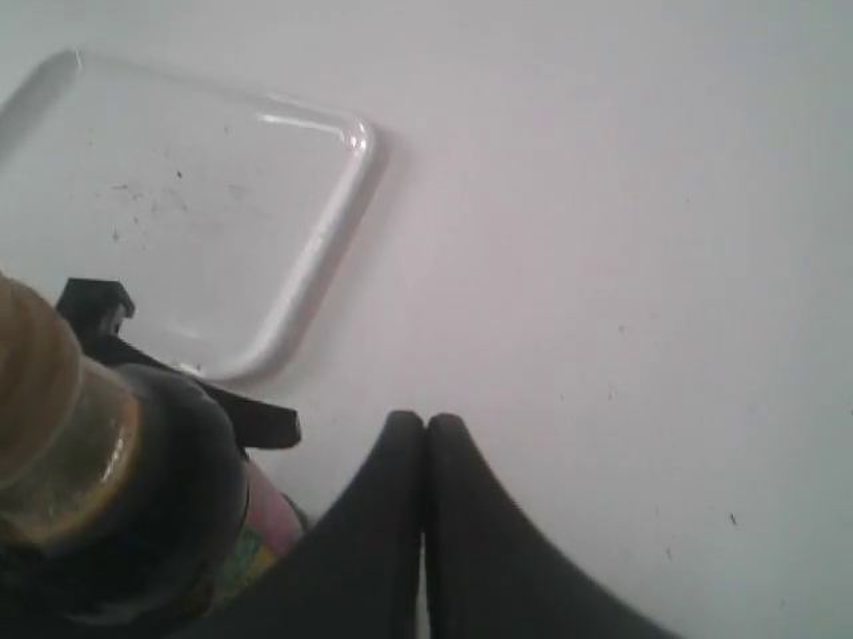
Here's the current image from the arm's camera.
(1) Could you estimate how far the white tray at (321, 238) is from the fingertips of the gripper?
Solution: about 28cm
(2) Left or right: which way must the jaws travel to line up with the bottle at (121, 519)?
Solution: left
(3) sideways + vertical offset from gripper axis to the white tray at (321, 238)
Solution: left: 6cm and down: 3cm
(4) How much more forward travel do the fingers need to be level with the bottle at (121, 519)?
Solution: about 2cm
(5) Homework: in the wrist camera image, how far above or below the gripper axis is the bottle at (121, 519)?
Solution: down: 3cm
